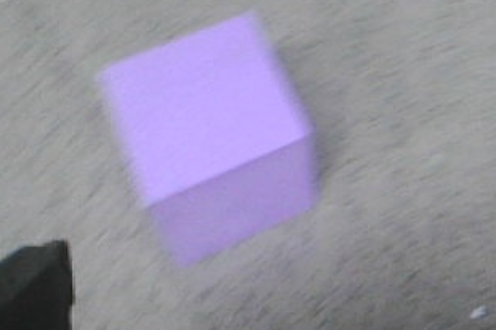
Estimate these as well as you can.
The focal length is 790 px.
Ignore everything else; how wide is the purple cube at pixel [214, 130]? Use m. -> 0.064 meters.
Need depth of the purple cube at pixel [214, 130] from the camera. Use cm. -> 28.0 centimeters.
